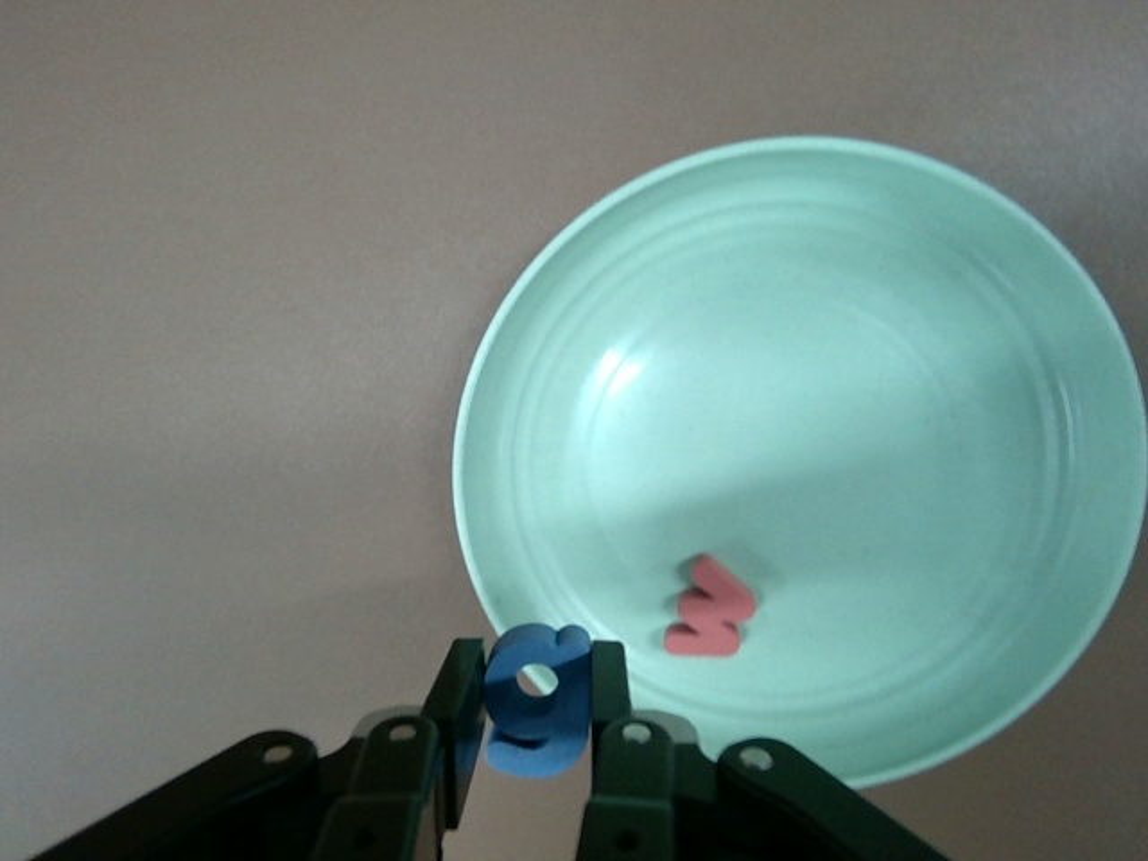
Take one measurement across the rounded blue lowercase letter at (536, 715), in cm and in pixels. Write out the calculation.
Physical span ≈ 3.1 cm
Edges: (535, 777), (538, 625)
Apparent span = √((538 − 535)² + (777 − 625)²) = 152 px
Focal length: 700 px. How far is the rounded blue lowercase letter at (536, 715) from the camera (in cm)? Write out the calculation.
Depth = focal length × physical span ÷ apparent span = 700 × 3.1 ÷ 152 = 14.3 cm
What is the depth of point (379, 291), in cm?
23.8
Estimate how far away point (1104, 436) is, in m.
0.196
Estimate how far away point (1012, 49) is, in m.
0.201
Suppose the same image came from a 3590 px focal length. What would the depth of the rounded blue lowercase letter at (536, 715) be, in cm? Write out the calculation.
Depth = focal length × physical span ÷ apparent span = 3590 × 3.1 ÷ 152 = 73.2 cm
